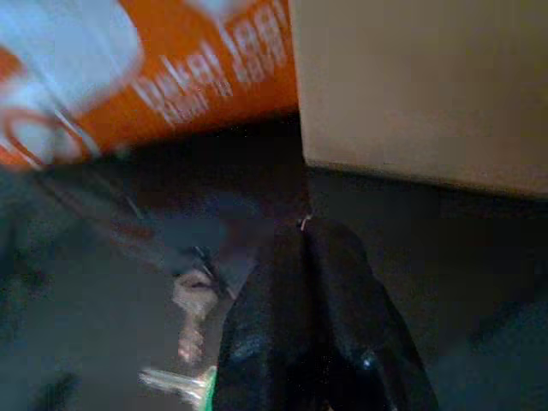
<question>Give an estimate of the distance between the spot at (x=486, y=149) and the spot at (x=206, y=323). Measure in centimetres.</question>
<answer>15</answer>
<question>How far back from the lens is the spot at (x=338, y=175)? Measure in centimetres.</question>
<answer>19</answer>
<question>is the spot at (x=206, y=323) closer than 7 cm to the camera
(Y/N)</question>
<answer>N</answer>
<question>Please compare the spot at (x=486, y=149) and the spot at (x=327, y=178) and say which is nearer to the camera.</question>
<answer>spot at (x=486, y=149)</answer>
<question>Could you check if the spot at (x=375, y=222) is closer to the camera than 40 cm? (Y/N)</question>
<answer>Y</answer>
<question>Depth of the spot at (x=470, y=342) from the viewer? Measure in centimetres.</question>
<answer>13</answer>
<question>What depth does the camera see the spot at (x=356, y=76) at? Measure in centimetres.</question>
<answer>15</answer>
